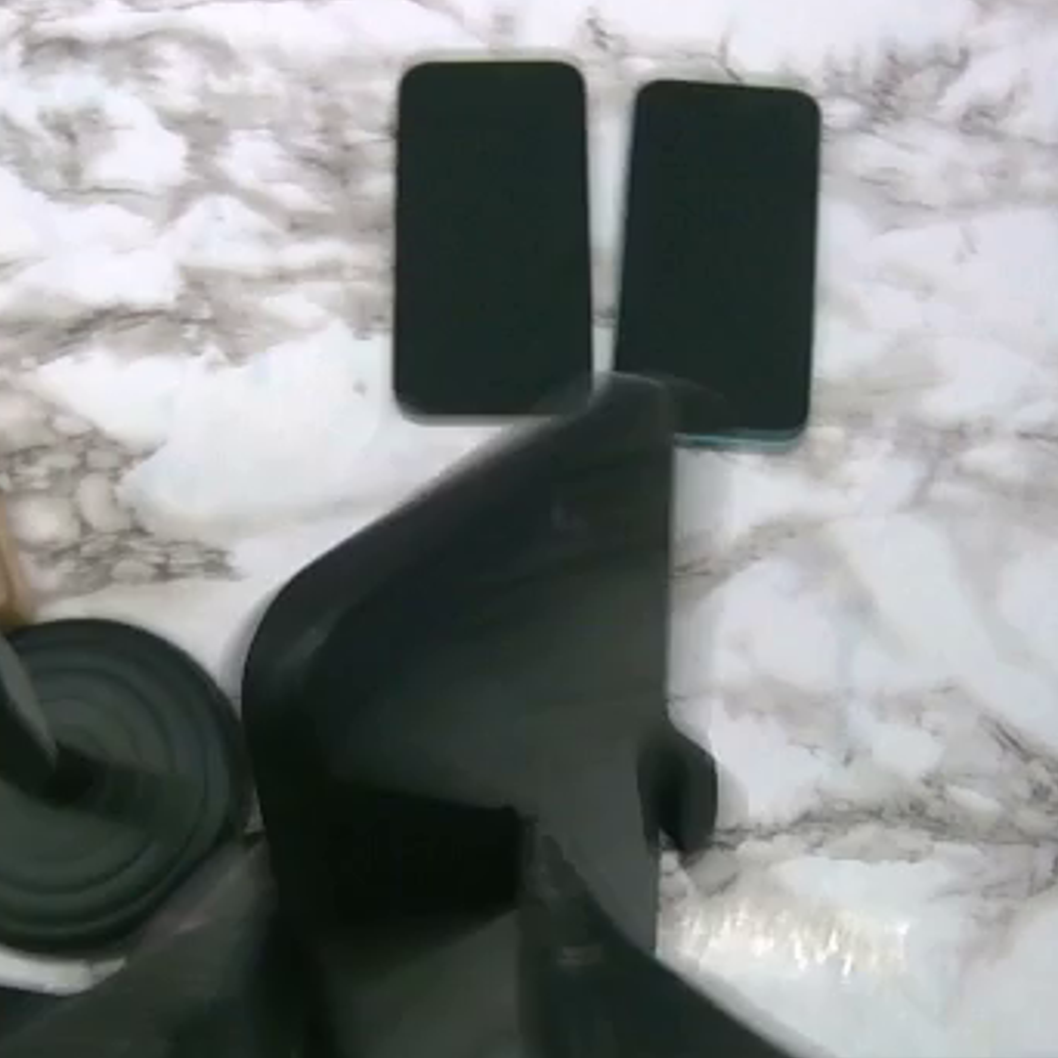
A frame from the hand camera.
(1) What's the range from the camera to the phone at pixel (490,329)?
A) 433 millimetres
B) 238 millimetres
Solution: A) 433 millimetres
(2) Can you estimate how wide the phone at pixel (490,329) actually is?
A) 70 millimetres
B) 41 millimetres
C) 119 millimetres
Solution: A) 70 millimetres
